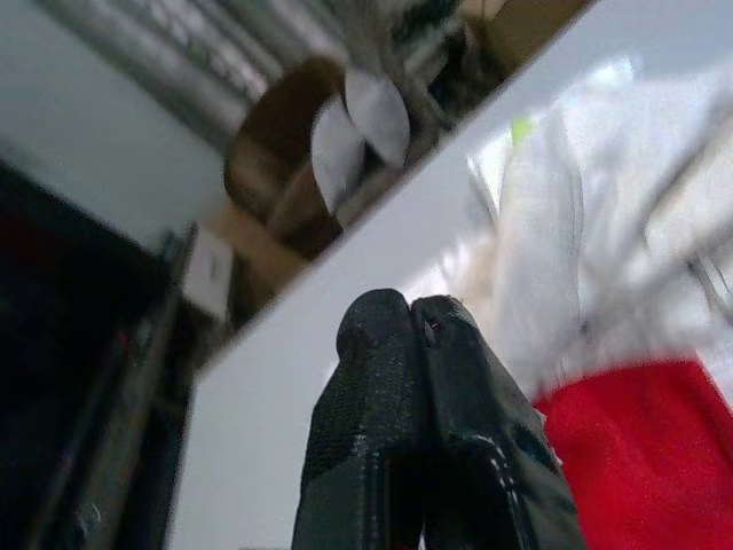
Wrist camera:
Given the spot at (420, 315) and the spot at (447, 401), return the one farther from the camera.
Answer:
the spot at (420, 315)
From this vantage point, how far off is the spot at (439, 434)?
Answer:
6.1 cm
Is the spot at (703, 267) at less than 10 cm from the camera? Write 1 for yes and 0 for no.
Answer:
0
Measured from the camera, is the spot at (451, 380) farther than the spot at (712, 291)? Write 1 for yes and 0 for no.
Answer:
0
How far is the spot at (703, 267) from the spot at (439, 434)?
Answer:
28.5 cm
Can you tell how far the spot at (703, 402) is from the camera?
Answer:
25.3 cm
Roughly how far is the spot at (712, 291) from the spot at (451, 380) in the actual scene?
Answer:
27.4 cm
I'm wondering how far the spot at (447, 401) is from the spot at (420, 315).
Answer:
2.3 cm
